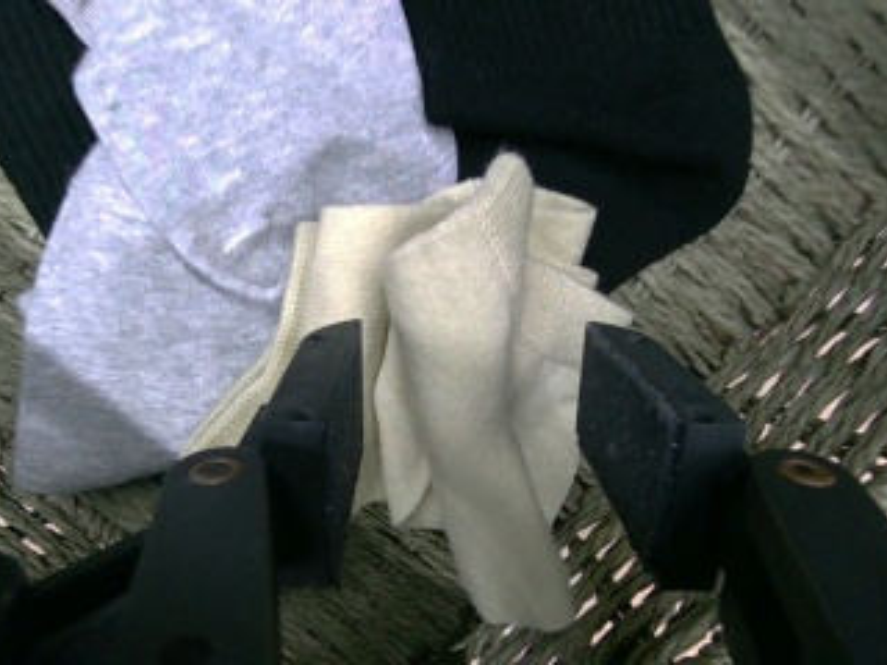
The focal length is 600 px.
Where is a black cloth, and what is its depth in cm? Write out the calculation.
Position in the image: (600, 87)
Opposite edges: (458, 145), (749, 145)
Size in the image = 749 - 458 = 291 px
True size ≈ 7.6 cm
Depth = focal length * true size / size in the image = 600 * 7.6 / 291 = 15.7 cm
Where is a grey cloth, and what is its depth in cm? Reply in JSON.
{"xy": [250, 98], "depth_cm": 13.2}
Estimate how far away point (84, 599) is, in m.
0.062
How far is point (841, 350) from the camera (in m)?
0.134
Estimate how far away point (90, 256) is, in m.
0.132
